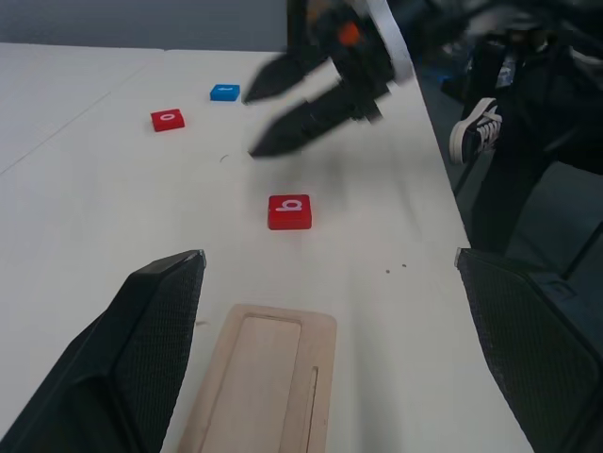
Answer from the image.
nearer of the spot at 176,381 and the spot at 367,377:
The spot at 176,381.
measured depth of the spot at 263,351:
7 in.
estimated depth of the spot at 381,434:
6 in.
